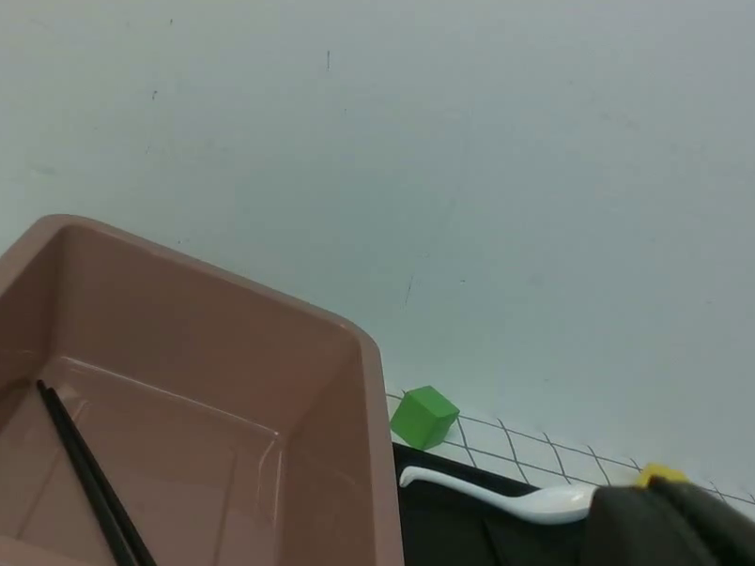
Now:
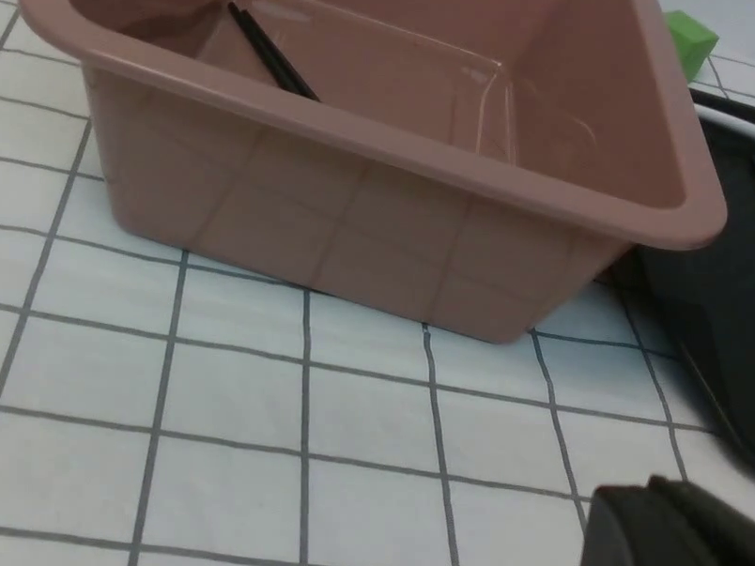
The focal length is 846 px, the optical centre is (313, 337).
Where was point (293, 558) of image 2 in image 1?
out of view
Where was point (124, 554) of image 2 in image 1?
out of view
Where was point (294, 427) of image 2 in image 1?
out of view
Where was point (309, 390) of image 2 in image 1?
out of view
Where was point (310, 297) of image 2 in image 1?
out of view
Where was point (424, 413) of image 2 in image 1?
out of view
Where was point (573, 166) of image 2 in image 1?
[316, 557]
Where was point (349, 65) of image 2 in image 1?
[143, 436]
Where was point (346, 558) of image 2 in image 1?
out of view
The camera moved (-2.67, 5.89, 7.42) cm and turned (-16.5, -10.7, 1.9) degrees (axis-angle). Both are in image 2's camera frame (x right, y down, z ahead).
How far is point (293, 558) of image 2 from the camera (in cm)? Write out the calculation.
In image 1: out of view, so can't triangulate
Depth by eye ≈ 24.6 cm
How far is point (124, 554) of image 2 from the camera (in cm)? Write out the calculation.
In image 1: out of view, so can't triangulate
Depth by eye ≈ 23.3 cm
